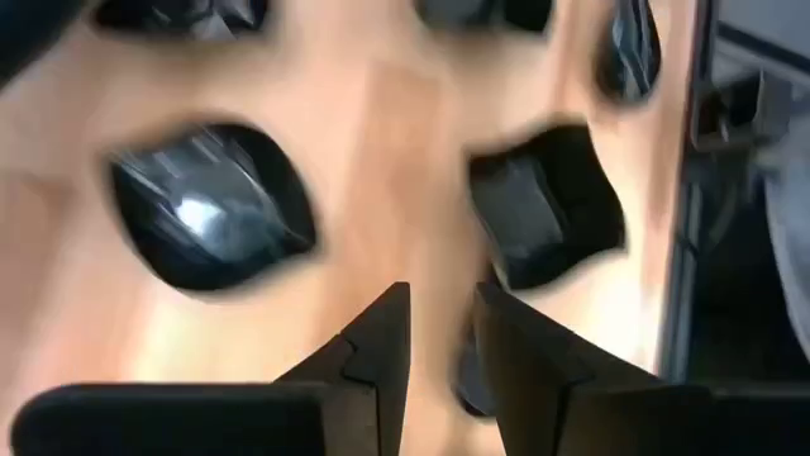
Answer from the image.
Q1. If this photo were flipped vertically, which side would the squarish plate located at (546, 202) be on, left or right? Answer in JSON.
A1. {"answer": "right"}

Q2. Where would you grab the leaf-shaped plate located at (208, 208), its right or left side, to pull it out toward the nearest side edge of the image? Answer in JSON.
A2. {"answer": "left"}

